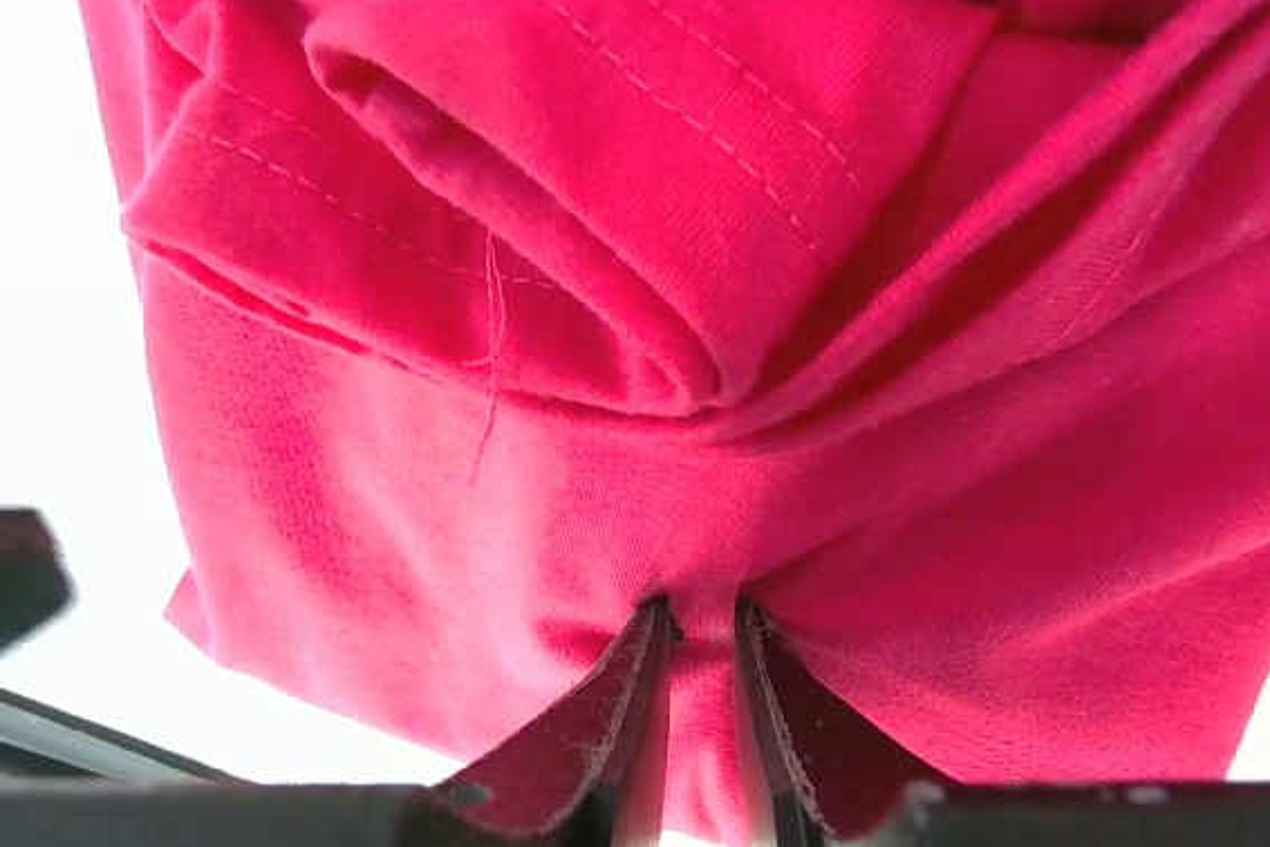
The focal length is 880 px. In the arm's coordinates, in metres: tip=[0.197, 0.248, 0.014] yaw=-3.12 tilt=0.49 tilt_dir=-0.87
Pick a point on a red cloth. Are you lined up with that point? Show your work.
Red cloth: pixel (964, 310)
Where the gripper would land: (701, 624)
Error right in the image ≈ 0.037 m
Error up in the image ≈ 0.064 m
Image right, in the arm's axes = (cos(yaw), sin(yaw)) = (cos(-3.12), sin(-3.12)) = (-1.000, -0.022)
Image up, in the arm's axes = (-sin(yaw), cos(yaw)) = (0.022, -1.000)
Move = error right × image right + error up × image up = 0.037 × (-1.000, -0.022) + 0.064 × (0.022, -1.000) = (-0.036, -0.065) m
Goal = tip + move = (0.197, 0.248) + (-0.036, -0.065) = (0.161, 0.183) m
Length of the move = √((-0.036)² + (-0.065)²) = 0.074 m
Lined up (within 0.02 m)? 0.074 ≥ 0.02, so no
